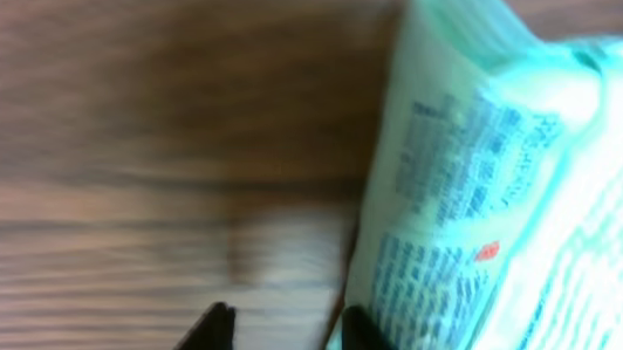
Next target the green packet: what gripper-frame move gets the fingertips there?
a) right: 5 centimeters, up: 5 centimeters, forward: 1 centimeter
b) left: 5 centimeters, up: 5 centimeters, forward: 1 centimeter
c) right: 5 centimeters, down: 5 centimeters, forward: 1 centimeter
d) left: 5 centimeters, down: 5 centimeters, forward: 1 centimeter
a) right: 5 centimeters, up: 5 centimeters, forward: 1 centimeter
